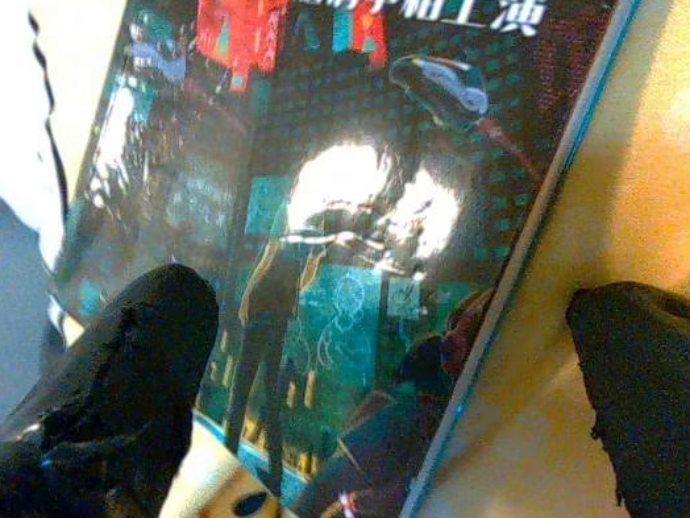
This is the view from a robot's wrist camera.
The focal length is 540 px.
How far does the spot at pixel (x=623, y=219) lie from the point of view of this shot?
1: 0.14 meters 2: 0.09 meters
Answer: 2
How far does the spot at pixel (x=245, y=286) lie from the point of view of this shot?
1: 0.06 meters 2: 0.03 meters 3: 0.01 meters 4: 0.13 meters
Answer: 4
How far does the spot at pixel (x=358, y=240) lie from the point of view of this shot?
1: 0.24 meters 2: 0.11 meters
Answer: 2
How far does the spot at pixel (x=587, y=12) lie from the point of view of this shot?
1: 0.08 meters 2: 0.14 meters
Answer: 1
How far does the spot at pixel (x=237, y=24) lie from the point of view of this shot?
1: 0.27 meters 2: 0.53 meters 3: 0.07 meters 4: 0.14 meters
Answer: 4
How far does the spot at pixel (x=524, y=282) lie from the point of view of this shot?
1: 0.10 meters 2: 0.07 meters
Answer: 1
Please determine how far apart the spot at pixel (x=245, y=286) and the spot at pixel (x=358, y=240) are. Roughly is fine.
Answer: 0.04 meters.
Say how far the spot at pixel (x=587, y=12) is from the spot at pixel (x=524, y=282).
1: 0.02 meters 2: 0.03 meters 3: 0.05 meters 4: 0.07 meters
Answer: 3
